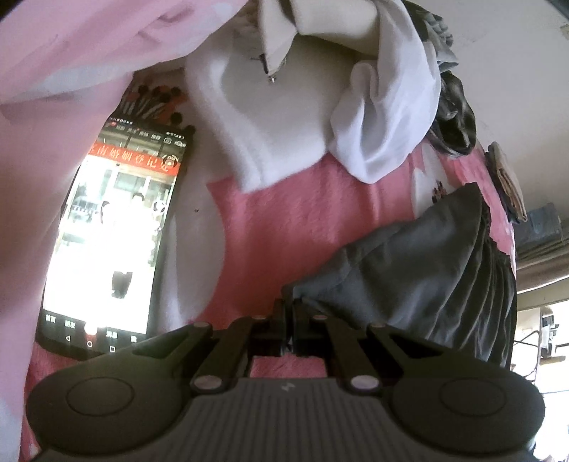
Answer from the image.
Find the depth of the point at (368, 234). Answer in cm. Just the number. 22.8
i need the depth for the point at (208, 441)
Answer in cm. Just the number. 4.0
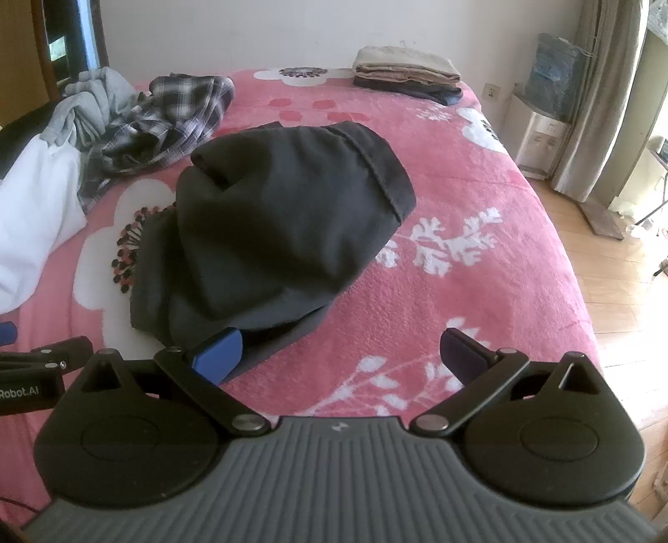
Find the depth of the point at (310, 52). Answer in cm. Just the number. 123.2
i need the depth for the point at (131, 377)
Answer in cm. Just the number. 6.5
